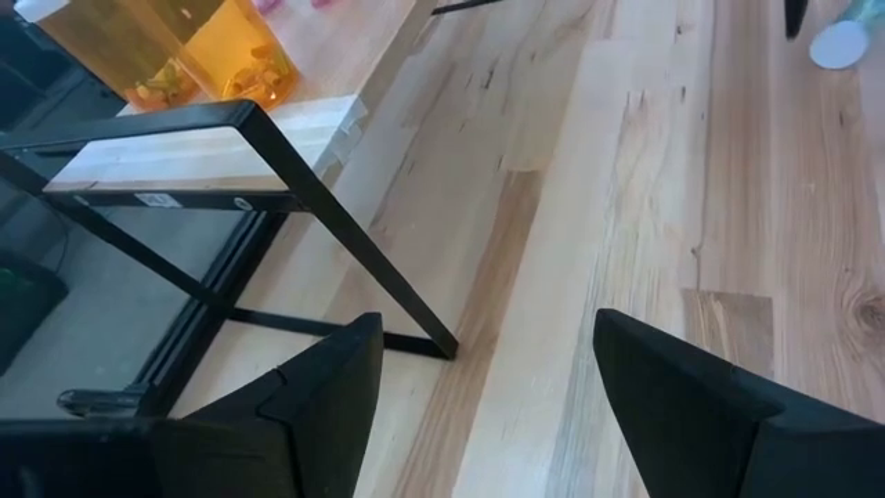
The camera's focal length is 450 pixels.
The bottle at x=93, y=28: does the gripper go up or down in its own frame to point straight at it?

In the end effector's frame, the vertical direction toward the bottle at x=93, y=28 is up.

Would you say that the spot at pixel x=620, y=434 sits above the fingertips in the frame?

No.

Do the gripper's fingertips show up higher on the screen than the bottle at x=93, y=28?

No.

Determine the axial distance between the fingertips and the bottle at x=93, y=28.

The axial distance from the jaws to the bottle at x=93, y=28 is 12.7 cm.

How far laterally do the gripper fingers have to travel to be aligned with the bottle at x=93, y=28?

The side offset from the fingertips to the bottle at x=93, y=28 works out to 17.2 cm to the left.

